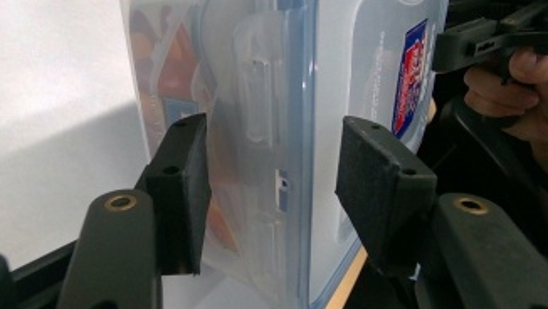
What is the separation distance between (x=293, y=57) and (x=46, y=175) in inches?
3.97

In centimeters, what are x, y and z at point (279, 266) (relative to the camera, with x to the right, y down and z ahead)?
(0.2, 3.9, 12.7)

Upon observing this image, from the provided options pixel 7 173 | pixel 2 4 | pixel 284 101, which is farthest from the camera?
pixel 2 4

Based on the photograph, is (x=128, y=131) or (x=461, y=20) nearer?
(x=128, y=131)

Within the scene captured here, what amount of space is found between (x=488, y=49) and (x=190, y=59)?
0.607 ft

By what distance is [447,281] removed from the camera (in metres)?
0.07

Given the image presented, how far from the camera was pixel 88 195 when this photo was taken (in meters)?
0.14

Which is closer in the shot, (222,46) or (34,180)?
(222,46)

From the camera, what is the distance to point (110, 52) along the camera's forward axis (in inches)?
6.67

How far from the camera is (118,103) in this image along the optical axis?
16.2cm

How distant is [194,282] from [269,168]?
2.88 inches

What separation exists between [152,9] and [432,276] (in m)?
0.11

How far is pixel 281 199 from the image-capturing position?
111 mm

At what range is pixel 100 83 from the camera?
0.522 ft

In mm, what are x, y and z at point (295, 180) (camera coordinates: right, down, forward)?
(6, 7, 104)

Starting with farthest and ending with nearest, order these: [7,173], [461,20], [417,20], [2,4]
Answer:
[461,20], [417,20], [2,4], [7,173]

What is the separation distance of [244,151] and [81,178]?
0.229 feet

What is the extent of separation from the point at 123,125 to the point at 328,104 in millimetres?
91

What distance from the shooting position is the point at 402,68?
0.671 ft

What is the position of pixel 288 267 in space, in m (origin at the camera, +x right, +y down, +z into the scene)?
(0.005, 0.038, 0.124)

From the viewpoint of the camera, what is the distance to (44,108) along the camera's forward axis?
5.42 inches

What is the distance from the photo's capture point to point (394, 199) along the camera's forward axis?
0.08 meters

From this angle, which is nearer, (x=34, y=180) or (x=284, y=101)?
(x=284, y=101)
